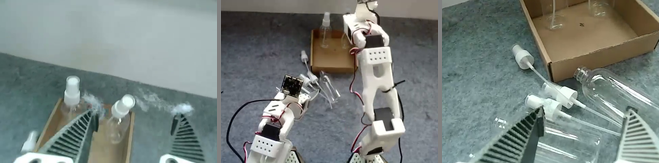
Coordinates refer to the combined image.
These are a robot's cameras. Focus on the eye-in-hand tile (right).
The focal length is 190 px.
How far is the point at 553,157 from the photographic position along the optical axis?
20.0 centimetres

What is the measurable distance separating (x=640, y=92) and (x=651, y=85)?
0.71 inches

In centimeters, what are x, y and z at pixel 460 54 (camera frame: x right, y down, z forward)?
(-14.5, -4.3, 30.7)

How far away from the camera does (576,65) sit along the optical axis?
23.4 cm

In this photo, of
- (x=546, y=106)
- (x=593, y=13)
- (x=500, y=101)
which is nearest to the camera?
(x=546, y=106)

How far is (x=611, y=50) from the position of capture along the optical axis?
0.231m

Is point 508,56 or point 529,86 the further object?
point 508,56

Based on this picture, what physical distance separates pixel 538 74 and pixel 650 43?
0.151 m

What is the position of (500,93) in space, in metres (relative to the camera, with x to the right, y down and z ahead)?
(-0.067, 0.016, 0.255)

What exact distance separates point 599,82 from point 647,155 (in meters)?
0.170

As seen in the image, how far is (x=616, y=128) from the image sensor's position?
0.689 ft

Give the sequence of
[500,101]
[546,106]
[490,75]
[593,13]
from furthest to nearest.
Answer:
[593,13]
[490,75]
[500,101]
[546,106]

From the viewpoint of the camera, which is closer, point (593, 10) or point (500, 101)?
point (500, 101)

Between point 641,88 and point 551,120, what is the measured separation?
0.118m

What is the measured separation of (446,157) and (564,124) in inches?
5.49

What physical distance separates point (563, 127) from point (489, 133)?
0.088 m

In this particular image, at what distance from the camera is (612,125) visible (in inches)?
8.37

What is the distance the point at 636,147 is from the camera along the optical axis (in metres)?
0.086

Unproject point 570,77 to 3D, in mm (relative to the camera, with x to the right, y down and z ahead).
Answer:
(26, -5, 252)

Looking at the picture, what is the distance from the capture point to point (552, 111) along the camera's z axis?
21.0 cm

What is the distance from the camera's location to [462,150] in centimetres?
21.6

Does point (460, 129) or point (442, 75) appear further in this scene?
point (442, 75)

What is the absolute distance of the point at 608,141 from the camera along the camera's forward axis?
20.3 centimetres
